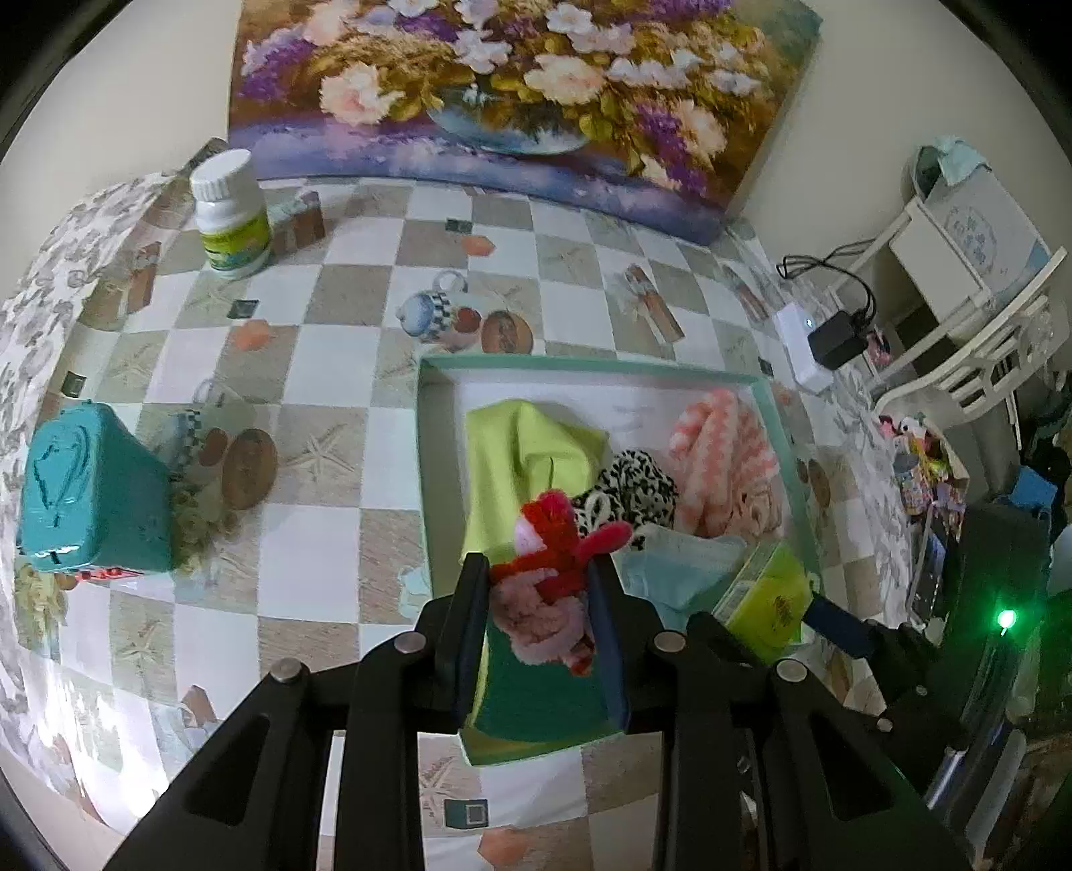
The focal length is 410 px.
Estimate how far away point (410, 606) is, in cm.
21.2
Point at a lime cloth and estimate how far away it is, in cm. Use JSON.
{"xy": [522, 451], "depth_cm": 22.1}
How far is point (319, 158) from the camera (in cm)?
30.0
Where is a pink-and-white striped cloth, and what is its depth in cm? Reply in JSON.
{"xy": [723, 461], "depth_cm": 23.4}
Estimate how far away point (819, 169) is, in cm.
38.2
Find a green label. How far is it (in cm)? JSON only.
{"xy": [228, 249], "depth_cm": 21.7}
